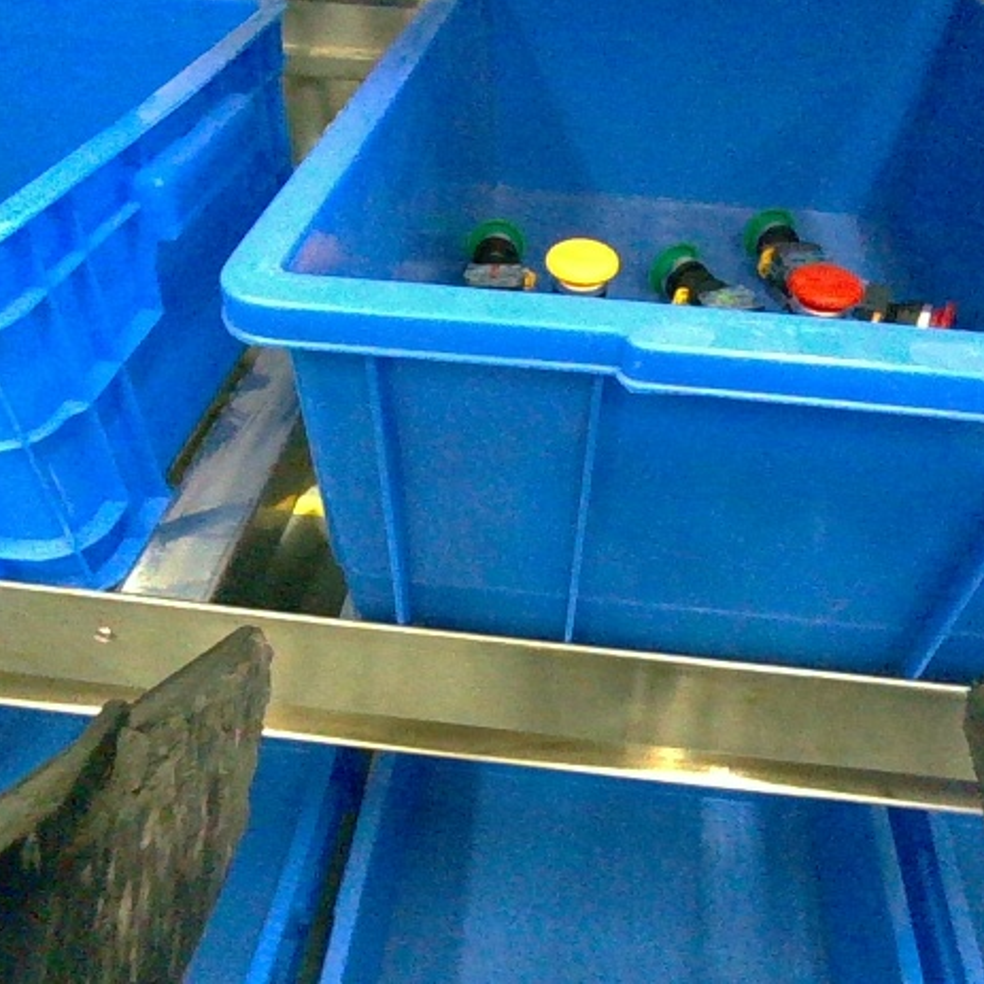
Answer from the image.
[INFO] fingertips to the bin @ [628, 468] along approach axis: 16 centimeters.
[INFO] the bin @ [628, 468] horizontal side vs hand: Right.
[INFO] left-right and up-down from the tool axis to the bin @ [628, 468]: Right 2 centimeters and down 6 centimeters.
